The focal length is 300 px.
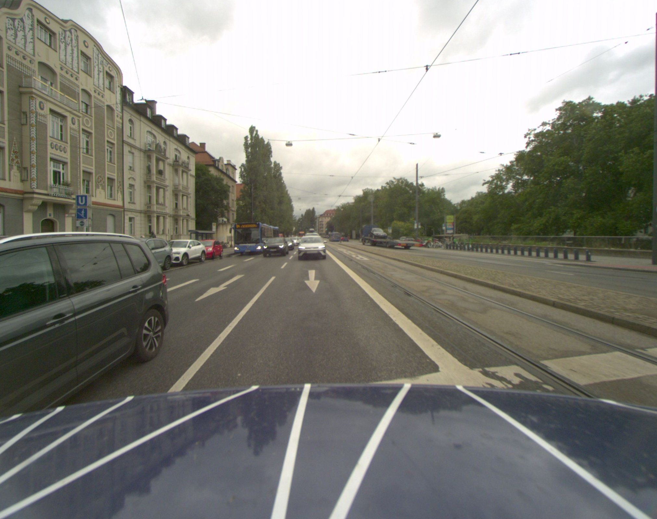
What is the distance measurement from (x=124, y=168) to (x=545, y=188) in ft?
202

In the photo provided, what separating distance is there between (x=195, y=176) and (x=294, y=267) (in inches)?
1706

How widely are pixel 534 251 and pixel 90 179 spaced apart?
40041 millimetres

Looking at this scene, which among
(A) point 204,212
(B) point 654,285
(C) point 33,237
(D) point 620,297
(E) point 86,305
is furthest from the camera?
(A) point 204,212

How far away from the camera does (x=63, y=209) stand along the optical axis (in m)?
22.6

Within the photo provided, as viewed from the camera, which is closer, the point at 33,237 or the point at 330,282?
the point at 330,282

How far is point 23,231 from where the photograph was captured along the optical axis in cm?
1935

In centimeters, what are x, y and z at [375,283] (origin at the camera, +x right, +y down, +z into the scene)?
(143, 72, 961)

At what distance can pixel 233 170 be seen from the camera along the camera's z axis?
249 feet

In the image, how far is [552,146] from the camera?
200 ft

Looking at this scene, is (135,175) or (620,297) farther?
(135,175)

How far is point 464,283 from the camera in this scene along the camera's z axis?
937 cm

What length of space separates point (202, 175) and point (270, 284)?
49775mm

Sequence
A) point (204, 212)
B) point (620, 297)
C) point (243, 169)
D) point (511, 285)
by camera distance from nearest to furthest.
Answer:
point (620, 297)
point (511, 285)
point (204, 212)
point (243, 169)

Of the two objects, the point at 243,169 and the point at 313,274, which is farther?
the point at 243,169

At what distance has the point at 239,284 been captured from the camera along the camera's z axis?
10.4 meters

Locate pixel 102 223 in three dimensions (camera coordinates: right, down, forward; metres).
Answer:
(-22.32, -3.48, 27.27)

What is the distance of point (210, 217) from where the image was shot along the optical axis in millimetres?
53429

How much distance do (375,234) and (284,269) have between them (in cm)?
2782

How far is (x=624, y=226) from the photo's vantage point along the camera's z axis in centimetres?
3935

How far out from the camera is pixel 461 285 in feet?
29.8

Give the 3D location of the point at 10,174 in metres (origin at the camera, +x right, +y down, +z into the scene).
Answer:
(-21.66, -5.70, 18.12)

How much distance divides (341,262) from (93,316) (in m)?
14.0
